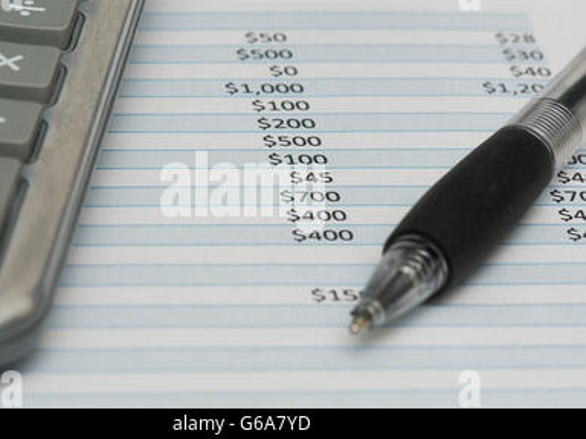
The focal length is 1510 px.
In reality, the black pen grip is 12 millimeters wide.
